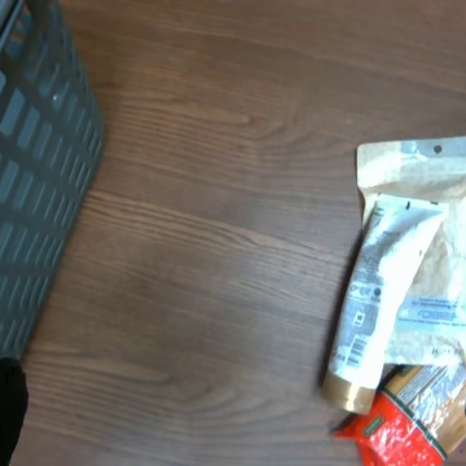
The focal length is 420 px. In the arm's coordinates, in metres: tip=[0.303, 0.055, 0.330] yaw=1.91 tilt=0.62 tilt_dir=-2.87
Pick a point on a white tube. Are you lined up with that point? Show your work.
White tube: pixel (404, 220)
Where the gripper would land, going straight down: (224, 320)
Offset right in the picture ≈ 0.174 m
Offset up in the picture ≈ 0.099 m
Picture right, in the arm's axes = (cos(yaw), sin(yaw)) = (cos(1.91), sin(1.91)) = (-0.333, 0.943)
Picture up, in the arm's axes = (-sin(yaw), cos(yaw)) = (-0.943, -0.333)
Move = offset right × picture right + offset up × picture up = 0.174 × (-0.333, 0.943) + 0.099 × (-0.943, -0.333) = (-0.151, 0.131) m
Target = tip + move = (0.303, 0.055) + (-0.151, 0.131) = (0.152, 0.186) m
Distance to move = √((-0.151)² + 0.131²) = 0.200 m
Lined up (within 0.02 m)? 0.200 ≥ 0.02, so no
